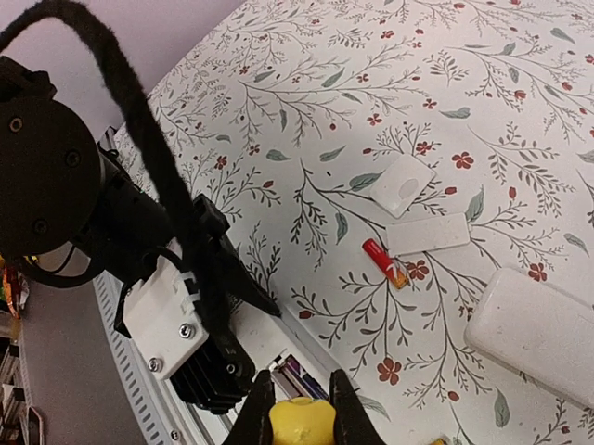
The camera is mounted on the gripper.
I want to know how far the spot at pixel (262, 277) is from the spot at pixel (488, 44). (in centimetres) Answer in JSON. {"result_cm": 32.7}
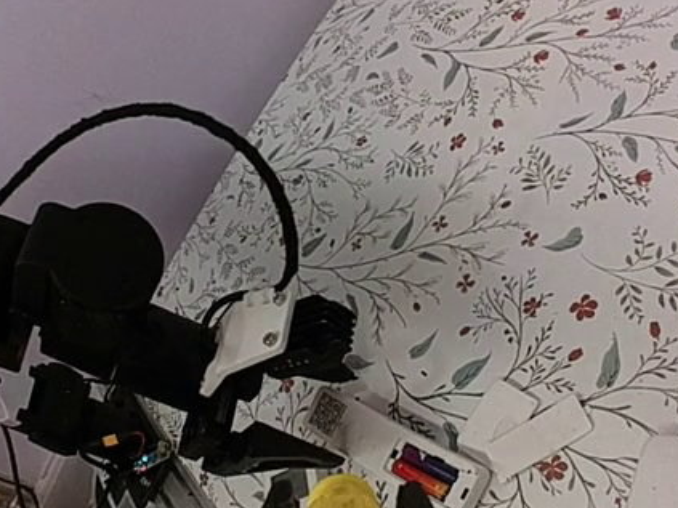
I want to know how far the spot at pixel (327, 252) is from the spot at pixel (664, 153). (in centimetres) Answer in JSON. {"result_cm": 30.1}
